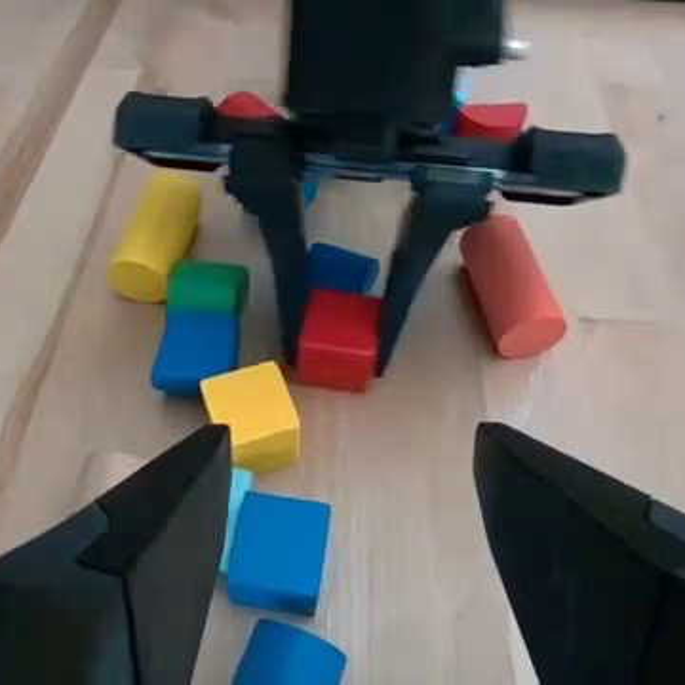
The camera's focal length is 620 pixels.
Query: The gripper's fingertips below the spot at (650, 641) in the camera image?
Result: No.
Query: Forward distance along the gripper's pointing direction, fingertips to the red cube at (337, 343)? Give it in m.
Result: 0.128 m in the pointing direction.
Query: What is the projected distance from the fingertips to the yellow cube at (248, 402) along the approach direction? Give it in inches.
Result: I'd say 4.2 in.
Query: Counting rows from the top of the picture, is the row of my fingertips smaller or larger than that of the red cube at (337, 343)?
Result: The row number is larger for the fingertips.
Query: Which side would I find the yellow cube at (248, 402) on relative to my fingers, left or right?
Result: Pretty sure it's left.
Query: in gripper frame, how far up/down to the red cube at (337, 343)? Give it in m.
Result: The up/down offset of the red cube at (337, 343) from the tool axis, in the tool frame, is 0.028 m down.
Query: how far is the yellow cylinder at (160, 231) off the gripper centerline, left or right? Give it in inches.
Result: Something like 2.8 in to the left.
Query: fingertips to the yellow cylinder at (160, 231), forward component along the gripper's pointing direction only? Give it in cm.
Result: 18.3 cm from the fingertips.
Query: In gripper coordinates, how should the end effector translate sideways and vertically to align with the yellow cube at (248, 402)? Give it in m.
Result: The gripper should go 0.027 m to the left and 0.042 m down.
